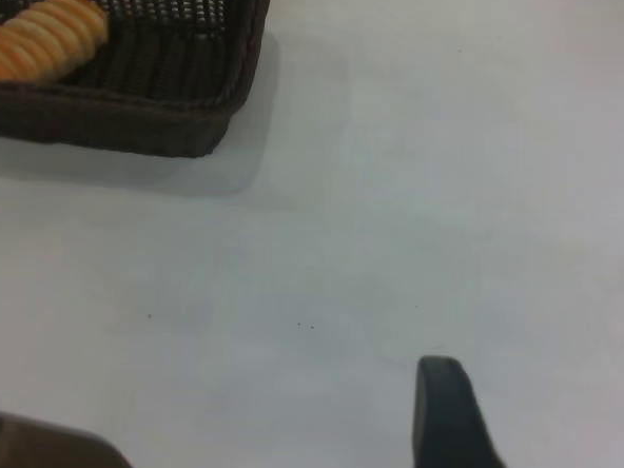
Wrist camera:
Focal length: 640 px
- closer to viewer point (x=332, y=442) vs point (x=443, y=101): Point (x=332, y=442)
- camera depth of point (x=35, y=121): 49.2 centimetres
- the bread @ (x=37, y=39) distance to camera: 52.3 centimetres
